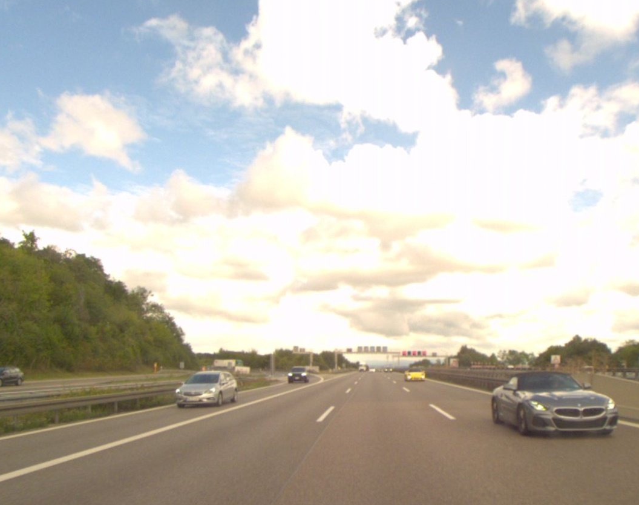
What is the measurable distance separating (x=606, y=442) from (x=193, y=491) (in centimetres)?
798

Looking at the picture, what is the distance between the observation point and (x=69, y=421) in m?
17.8

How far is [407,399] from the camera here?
24947 millimetres

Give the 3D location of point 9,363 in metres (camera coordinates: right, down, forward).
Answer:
(-31.88, 11.87, 59.19)

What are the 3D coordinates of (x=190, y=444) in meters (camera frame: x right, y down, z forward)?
(-2.81, 4.25, 11.88)

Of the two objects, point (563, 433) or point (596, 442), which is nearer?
point (596, 442)

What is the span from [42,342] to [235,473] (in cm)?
6624

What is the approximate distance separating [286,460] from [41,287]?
244 feet

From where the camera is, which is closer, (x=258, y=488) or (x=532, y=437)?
(x=258, y=488)

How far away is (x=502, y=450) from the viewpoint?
31.2ft

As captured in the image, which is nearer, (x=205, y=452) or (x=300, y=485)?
(x=300, y=485)

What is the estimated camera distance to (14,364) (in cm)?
6051

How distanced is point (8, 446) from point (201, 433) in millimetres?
4252

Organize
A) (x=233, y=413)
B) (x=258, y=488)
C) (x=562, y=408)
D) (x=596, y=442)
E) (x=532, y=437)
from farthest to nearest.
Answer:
1. (x=233, y=413)
2. (x=562, y=408)
3. (x=532, y=437)
4. (x=596, y=442)
5. (x=258, y=488)

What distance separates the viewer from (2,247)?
7833cm

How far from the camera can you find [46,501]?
6.93 meters

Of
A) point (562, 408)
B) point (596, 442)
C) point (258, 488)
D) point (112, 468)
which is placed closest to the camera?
point (258, 488)

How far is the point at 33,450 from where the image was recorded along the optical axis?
464 inches

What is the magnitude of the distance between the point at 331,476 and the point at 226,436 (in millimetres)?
5882

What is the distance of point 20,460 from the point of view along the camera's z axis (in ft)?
34.4

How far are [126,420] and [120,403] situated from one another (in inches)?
158

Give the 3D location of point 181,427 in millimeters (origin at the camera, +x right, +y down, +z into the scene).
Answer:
(-3853, 4973, 15320)

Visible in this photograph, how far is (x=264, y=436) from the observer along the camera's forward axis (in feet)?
41.7
